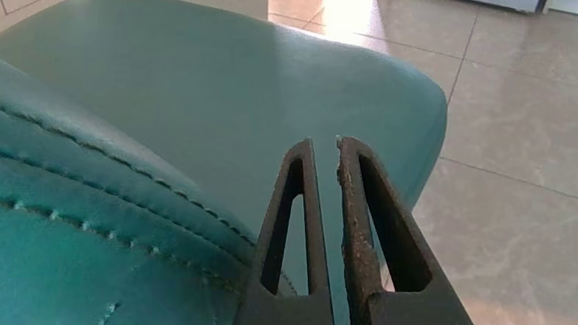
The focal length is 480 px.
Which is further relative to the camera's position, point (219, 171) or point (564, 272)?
point (564, 272)

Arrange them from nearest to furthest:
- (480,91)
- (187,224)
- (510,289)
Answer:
(187,224)
(510,289)
(480,91)

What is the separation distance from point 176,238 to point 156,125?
265 mm

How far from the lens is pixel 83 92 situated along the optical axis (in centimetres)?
36.9

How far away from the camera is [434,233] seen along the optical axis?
1070mm

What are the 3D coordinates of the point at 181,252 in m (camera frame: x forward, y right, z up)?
(0.086, -0.019, -0.016)

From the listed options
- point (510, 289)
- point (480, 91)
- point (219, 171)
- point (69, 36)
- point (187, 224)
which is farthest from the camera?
point (480, 91)

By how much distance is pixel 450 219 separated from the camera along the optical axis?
43.44 inches

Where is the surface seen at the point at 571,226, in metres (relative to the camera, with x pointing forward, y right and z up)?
(1.091, 0.657, -0.149)

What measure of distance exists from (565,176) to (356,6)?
1076mm

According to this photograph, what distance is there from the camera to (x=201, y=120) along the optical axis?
340 millimetres

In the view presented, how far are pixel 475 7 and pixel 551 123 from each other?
30.25 inches

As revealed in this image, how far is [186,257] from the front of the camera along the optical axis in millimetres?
87

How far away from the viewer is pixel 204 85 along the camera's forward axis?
374 mm

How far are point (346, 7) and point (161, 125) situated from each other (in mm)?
1724

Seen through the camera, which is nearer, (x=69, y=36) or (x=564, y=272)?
(x=69, y=36)

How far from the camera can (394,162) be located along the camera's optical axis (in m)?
0.332

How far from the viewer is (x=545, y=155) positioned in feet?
4.187

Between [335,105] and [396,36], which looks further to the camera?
[396,36]

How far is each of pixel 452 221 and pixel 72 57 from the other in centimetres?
91.7

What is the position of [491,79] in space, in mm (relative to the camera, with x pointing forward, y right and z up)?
(1552, 663, 272)

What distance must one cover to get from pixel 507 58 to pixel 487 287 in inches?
39.41

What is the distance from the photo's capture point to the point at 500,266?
100.3cm
